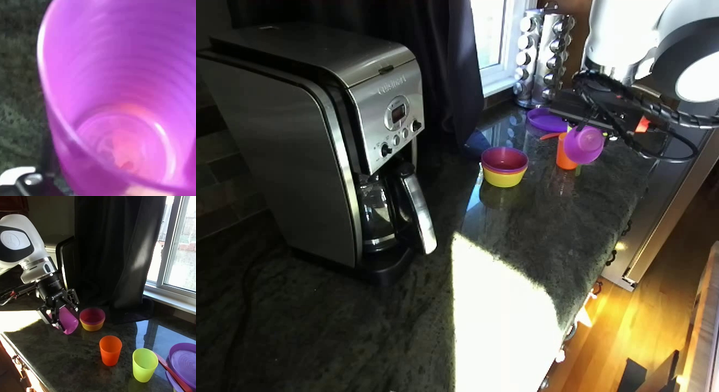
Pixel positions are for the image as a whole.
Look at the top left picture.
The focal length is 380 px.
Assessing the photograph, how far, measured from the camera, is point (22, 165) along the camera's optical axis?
422 mm

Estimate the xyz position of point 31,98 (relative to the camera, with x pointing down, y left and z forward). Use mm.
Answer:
(1, 61, 347)

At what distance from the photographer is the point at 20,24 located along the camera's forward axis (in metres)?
0.289

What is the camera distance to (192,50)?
162mm

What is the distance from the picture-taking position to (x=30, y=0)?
27.5cm

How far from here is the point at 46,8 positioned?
0.282 metres

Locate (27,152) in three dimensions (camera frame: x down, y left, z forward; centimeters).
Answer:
(5.9, 7.7, 40.4)

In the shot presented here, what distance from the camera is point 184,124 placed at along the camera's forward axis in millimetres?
181

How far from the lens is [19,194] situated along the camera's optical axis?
4.56 inches

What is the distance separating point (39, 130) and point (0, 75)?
0.275ft

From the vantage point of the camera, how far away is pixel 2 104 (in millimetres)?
348

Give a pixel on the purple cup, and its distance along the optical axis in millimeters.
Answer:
[174,68], 172 millimeters
